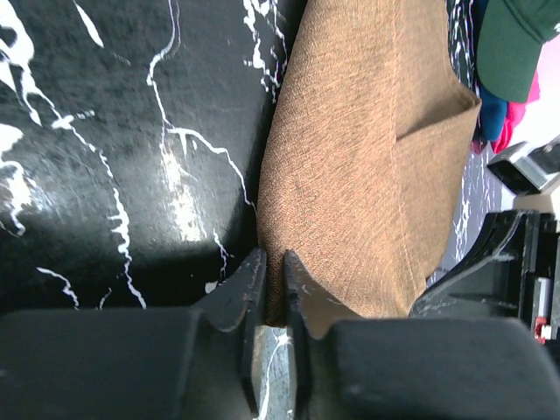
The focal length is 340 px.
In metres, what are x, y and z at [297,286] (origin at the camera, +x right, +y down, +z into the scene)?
(0.005, 0.023, 0.106)

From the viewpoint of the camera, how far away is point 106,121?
0.102m

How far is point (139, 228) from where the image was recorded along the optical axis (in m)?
0.112

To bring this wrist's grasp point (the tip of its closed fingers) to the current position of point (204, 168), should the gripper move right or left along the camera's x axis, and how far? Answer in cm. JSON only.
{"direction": "left", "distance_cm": 2.7}

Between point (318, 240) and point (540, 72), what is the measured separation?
608 mm

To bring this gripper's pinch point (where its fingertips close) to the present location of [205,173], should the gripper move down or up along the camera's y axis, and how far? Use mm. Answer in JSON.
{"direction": "up", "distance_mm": 34}

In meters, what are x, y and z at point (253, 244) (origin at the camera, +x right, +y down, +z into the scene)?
(-0.012, 0.014, 0.152)

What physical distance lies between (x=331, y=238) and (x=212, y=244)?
76 mm

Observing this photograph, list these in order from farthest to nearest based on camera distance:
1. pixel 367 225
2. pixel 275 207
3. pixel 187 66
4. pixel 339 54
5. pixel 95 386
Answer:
pixel 367 225
pixel 339 54
pixel 275 207
pixel 187 66
pixel 95 386

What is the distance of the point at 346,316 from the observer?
80mm

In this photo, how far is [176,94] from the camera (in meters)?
0.118

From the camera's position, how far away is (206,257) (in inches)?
5.23

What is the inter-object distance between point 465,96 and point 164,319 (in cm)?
34.2

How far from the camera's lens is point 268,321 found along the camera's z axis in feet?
0.453

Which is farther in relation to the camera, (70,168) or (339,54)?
(339,54)

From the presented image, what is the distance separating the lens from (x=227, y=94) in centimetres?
13.5

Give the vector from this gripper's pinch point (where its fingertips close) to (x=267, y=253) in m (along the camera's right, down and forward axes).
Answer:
(-0.004, -0.002, -0.001)

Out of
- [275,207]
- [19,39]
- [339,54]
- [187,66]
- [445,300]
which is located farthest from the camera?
[445,300]

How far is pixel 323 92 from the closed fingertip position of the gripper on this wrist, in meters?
0.083

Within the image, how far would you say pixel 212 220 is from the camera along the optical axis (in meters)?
0.134

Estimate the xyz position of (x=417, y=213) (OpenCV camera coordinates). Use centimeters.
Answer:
(11.2, 0.0, 27.8)

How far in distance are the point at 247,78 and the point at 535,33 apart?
0.429m

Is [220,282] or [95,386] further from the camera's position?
[220,282]

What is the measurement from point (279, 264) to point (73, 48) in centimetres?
10.5

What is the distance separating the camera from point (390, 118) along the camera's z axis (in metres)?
0.221

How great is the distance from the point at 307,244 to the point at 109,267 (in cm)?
9.2
